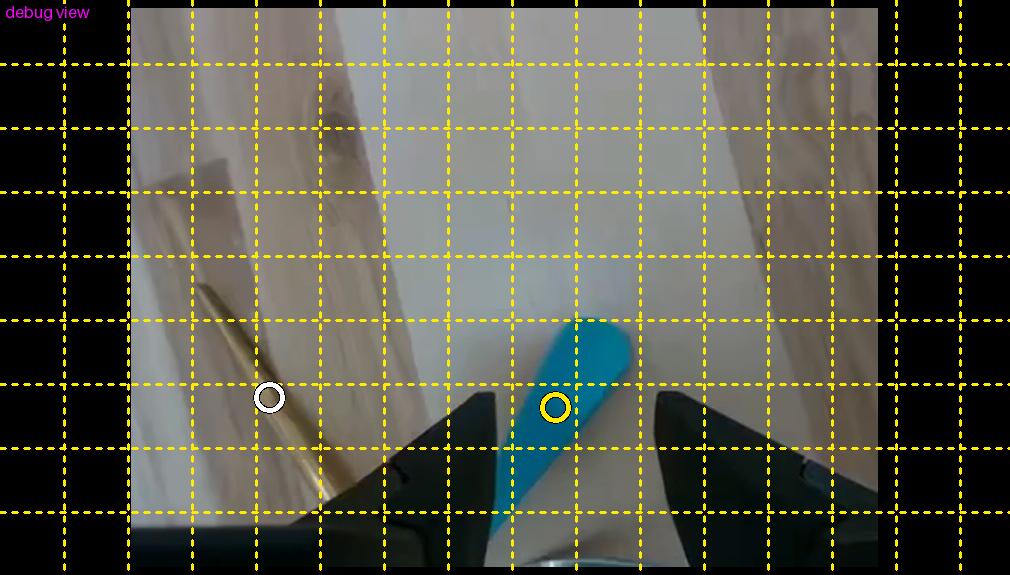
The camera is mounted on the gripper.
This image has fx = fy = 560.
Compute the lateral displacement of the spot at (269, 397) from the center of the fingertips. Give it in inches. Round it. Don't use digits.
Three inches to the left.
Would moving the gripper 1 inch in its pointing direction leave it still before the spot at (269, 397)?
Yes.
